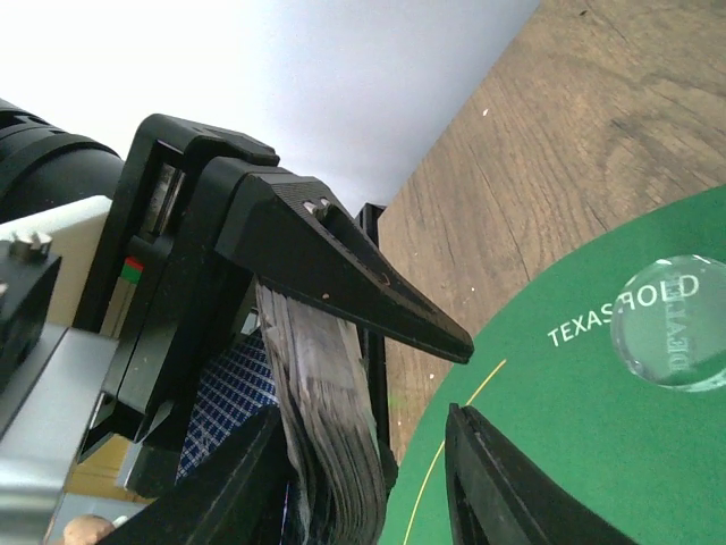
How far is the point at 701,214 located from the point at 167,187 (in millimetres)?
233

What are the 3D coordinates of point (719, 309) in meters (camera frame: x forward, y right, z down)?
(0.183, 0.150, 0.015)

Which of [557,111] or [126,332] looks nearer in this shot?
[126,332]

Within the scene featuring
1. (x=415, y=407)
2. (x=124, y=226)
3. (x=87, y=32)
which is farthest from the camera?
(x=87, y=32)

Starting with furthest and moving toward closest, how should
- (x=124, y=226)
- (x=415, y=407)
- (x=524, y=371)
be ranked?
(x=415, y=407)
(x=524, y=371)
(x=124, y=226)

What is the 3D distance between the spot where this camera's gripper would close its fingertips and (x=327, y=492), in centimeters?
1.7

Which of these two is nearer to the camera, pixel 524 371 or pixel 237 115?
pixel 524 371

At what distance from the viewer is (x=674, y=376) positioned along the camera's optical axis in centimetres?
18.9

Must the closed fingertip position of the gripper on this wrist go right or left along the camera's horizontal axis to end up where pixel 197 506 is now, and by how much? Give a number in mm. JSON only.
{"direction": "left", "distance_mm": 22}

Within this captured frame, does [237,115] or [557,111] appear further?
[237,115]

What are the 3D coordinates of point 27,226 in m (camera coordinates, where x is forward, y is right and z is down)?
(0.079, -0.060, -0.008)

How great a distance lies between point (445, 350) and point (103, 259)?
0.299 ft

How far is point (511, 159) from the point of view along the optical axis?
1.210 ft

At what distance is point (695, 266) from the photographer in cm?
19.6

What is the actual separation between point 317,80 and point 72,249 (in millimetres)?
496

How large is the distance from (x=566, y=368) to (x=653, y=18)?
0.230m

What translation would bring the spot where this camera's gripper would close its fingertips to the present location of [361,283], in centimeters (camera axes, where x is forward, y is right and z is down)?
(1.6, -0.1, -3.2)

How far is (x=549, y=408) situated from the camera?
0.248m

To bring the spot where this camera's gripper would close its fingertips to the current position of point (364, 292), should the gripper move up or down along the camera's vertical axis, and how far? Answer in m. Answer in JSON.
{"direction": "up", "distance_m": 0.029}

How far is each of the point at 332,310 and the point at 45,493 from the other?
0.220 feet

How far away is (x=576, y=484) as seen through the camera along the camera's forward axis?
218 millimetres

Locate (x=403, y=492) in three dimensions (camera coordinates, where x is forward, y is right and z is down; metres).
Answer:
(0.340, 0.033, 0.170)

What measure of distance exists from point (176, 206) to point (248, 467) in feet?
0.226

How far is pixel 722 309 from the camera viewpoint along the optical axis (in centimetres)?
18.2

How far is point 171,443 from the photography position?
4.65 inches

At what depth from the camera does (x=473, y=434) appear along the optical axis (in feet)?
0.241

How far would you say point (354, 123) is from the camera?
57.5 centimetres
